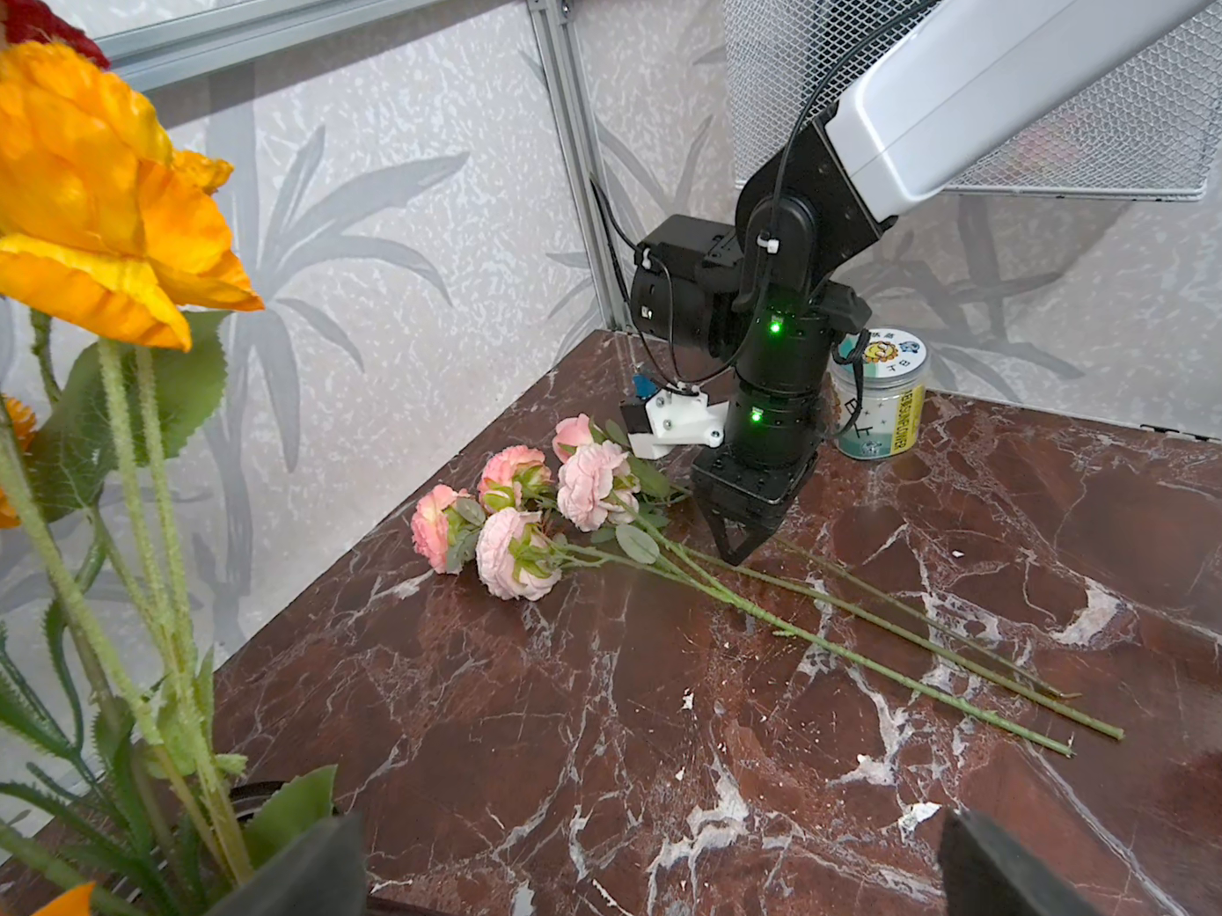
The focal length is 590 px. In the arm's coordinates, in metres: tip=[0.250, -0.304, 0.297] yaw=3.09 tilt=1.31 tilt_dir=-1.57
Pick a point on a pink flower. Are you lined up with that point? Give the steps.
Pink flower: at (516, 555)
Where the gripper would land if lowered straight down: below the picture
Error right in the picture ≈ -0.158 m
Error up in the picture ≈ 0.308 m
Picture right, in the arm's axes = (cos(yaw), sin(yaw)) = (cos(3.09), sin(3.09)) = (-0.999, 0.052)
Picture up, in the arm's axes = (-sin(yaw), cos(yaw)) = (-0.052, -0.999)
Move = error right * picture right + error up * picture up = -0.158 * (-0.999, 0.052) + 0.308 * (-0.052, -0.999) = (0.142, -0.316) m
New position = tip + move = (0.250, -0.304) + (0.142, -0.316) = (0.392, -0.620) m
Distance to move = sqrt(0.142^2 + (-0.316)^2) = 0.346 m
Lined up (within 0.02 m)? 0.346 >= 0.02, so no
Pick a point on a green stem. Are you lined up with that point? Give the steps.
Green stem: at (833, 567)
Where the gripper would land if lowered straight down: below the picture
Error right in the picture ≈ 0.098 m
Error up in the picture ≈ 0.287 m
Picture right, in the arm's axes = (cos(yaw), sin(yaw)) = (cos(3.09), sin(3.09)) = (-0.999, 0.052)
Picture up, in the arm's axes = (-sin(yaw), cos(yaw)) = (-0.052, -0.999)
Move = error right * picture right + error up * picture up = 0.098 * (-0.999, 0.052) + 0.287 * (-0.052, -0.999) = (-0.113, -0.282) m
New position = tip + move = (0.250, -0.304) + (-0.113, -0.282) = (0.137, -0.586) m
Distance to move = sqrt((-0.113)^2 + (-0.282)^2) = 0.304 m
Lined up (within 0.02 m)? 0.304 >= 0.02, so no
